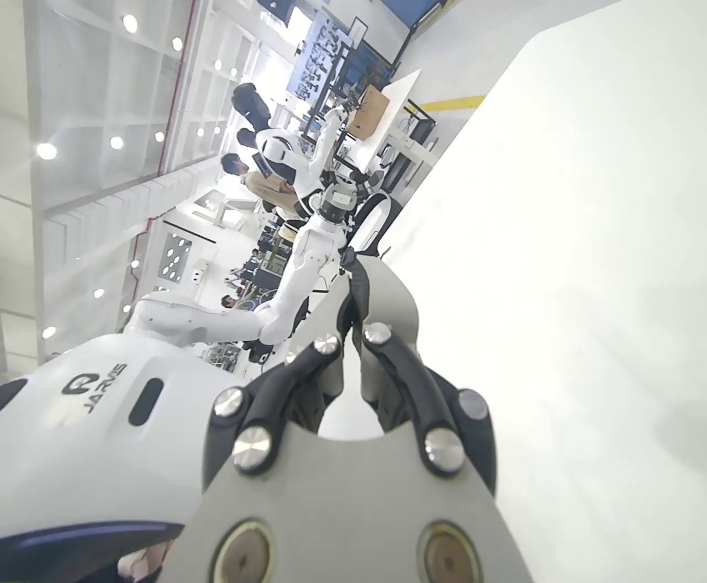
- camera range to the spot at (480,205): 1.5 ft
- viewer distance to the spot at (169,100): 14.9 ft
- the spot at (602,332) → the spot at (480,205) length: 0.9 ft
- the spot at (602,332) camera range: 0.8 ft
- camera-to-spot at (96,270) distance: 14.1 ft
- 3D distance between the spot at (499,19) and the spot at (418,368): 9.7 ft
